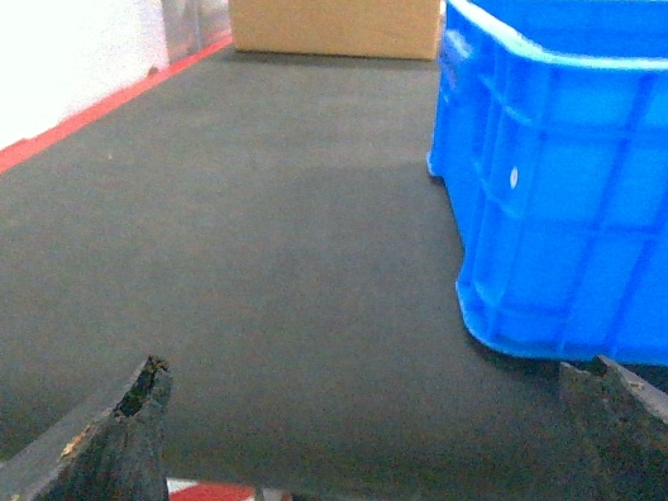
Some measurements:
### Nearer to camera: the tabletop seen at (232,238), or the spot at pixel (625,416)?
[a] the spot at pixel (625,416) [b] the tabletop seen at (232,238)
[a]

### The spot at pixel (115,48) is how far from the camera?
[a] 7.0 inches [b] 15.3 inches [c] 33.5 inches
[c]

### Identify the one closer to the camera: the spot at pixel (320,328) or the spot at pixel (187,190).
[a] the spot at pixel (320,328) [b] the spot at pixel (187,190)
[a]

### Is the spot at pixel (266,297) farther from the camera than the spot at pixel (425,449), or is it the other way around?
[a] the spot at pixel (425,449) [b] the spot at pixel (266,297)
[b]

